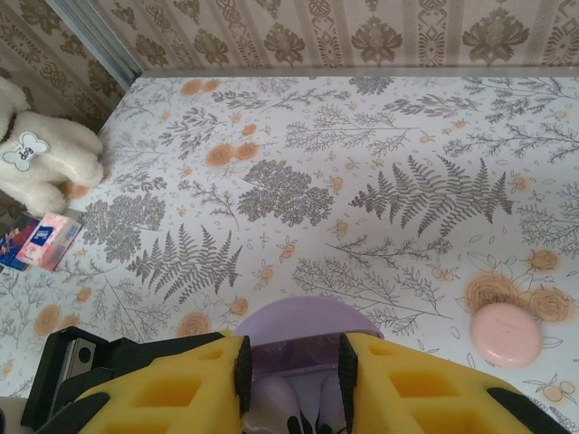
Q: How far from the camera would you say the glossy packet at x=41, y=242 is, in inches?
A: 18.7 inches
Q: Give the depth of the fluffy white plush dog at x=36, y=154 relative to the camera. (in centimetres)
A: 48.5 centimetres
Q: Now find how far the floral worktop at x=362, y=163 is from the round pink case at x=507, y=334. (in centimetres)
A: 22.7 centimetres
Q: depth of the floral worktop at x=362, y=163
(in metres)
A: 0.413 metres
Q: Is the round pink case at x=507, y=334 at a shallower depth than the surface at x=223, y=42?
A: Yep
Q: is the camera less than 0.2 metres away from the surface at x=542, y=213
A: Nope
